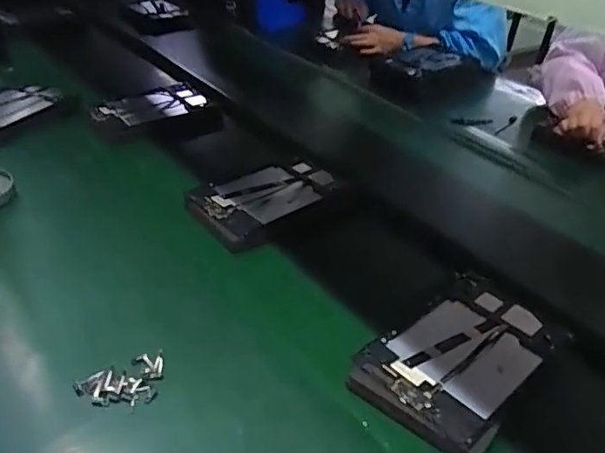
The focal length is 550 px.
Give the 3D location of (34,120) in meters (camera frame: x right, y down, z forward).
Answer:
(-0.517, -0.204, 1.056)

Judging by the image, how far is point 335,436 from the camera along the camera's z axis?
557mm

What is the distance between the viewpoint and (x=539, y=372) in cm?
61.7

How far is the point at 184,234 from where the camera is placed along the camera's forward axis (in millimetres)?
821

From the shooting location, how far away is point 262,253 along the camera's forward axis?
79.6cm

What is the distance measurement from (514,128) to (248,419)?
96.7cm

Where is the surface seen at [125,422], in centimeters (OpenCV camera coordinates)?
(-17.9, 19.8, 53.9)

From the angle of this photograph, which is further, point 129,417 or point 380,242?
point 380,242

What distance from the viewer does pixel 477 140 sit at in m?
1.20

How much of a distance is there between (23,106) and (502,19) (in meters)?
1.13

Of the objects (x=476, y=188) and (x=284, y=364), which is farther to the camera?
(x=476, y=188)

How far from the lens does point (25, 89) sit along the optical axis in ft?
3.62

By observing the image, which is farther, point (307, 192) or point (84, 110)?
point (84, 110)

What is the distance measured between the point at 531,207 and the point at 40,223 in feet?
3.08

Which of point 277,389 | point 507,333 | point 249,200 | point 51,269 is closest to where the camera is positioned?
point 277,389

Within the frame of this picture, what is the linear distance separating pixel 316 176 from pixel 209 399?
482 millimetres

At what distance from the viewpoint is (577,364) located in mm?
754

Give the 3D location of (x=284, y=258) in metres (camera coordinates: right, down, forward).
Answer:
(-0.027, 0.047, 0.793)

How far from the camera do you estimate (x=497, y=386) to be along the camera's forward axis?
0.59m

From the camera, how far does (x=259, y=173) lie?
94.5cm

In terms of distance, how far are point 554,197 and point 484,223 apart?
14.4 centimetres

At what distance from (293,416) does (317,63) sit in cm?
119.8

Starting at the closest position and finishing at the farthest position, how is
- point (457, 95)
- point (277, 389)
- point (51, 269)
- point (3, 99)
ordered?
point (277, 389)
point (51, 269)
point (3, 99)
point (457, 95)
